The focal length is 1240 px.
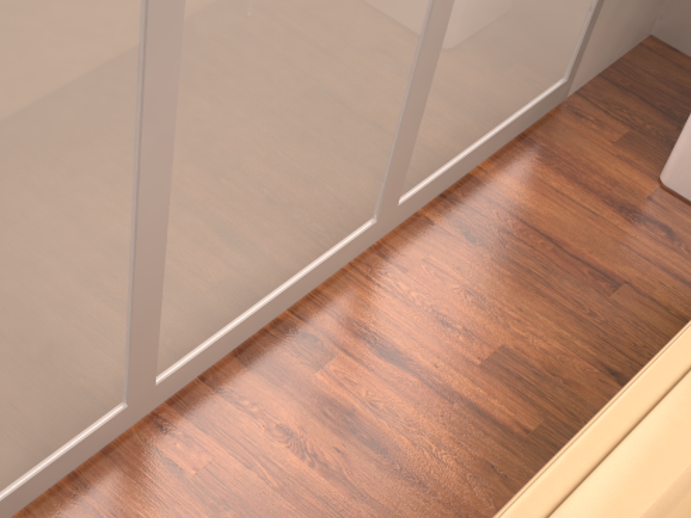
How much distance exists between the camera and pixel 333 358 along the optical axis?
3493 mm

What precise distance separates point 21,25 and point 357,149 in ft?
4.64

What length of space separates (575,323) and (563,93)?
100cm

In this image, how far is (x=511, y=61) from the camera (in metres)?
3.90

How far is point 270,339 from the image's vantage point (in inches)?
138

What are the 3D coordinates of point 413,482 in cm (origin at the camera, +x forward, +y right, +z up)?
(323, 18, -58)

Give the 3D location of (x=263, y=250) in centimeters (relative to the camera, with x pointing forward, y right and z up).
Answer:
(325, -21, 2)

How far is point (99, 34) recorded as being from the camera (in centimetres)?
224

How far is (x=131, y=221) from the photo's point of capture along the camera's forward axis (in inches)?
105

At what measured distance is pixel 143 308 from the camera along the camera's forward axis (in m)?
2.89

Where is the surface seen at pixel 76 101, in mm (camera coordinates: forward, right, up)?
(2291, -487, 282)

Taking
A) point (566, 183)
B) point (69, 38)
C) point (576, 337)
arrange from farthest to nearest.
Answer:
point (566, 183) > point (576, 337) > point (69, 38)

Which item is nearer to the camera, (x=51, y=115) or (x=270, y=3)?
(x=51, y=115)

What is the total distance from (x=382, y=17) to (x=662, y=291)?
4.53ft

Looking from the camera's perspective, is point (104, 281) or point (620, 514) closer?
point (620, 514)

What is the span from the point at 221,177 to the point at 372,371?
2.85 ft

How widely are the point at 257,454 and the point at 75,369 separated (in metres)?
0.62

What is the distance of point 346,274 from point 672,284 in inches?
39.9

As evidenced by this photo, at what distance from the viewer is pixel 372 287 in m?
3.72

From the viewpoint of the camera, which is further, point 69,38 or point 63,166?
point 63,166

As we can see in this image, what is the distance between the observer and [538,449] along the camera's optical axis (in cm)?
338

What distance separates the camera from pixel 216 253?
3048 millimetres

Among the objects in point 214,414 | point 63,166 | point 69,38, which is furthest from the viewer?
point 214,414
